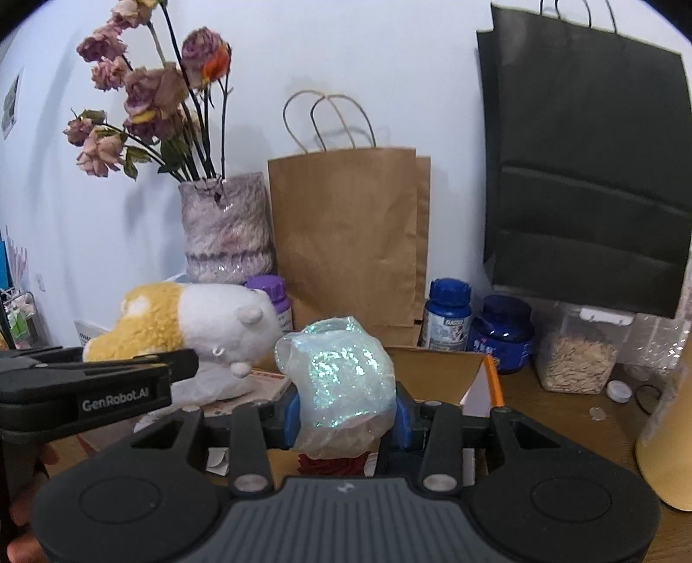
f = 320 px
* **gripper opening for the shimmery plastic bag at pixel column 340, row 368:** 4 cm
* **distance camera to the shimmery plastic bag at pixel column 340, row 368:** 12 cm
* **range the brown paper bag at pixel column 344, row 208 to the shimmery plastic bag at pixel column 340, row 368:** 28 cm
